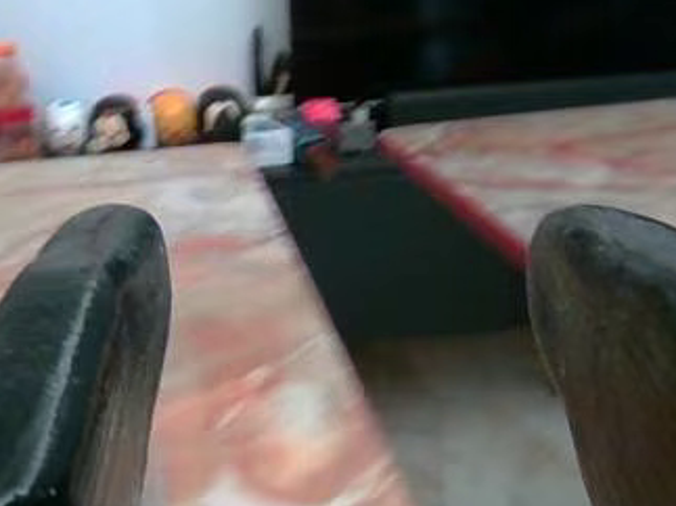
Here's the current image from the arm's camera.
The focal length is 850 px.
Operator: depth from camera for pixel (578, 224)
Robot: 9.3 cm
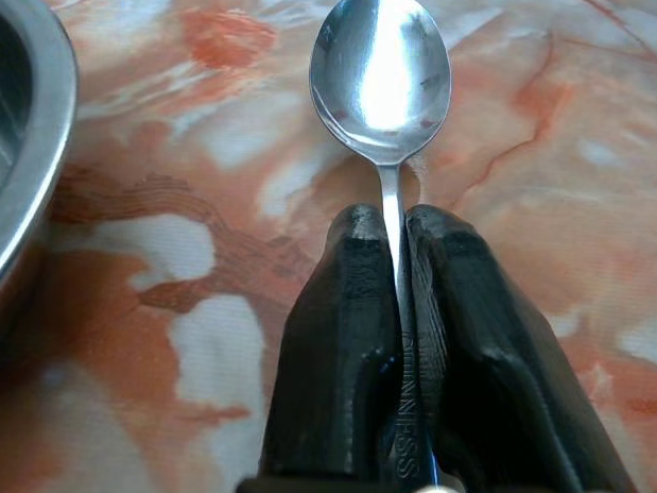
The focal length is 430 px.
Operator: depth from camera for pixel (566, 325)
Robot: 10.5 cm
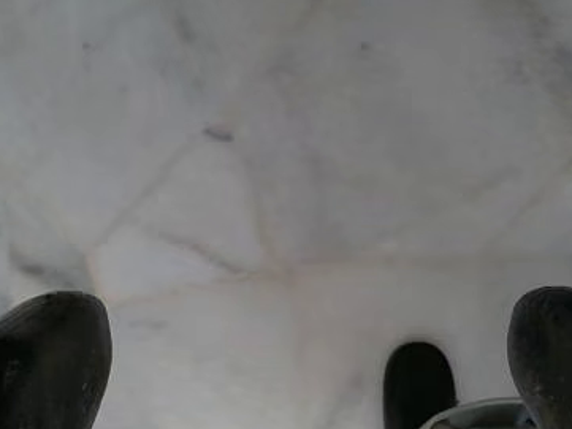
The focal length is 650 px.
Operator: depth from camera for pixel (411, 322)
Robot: 65.7 cm
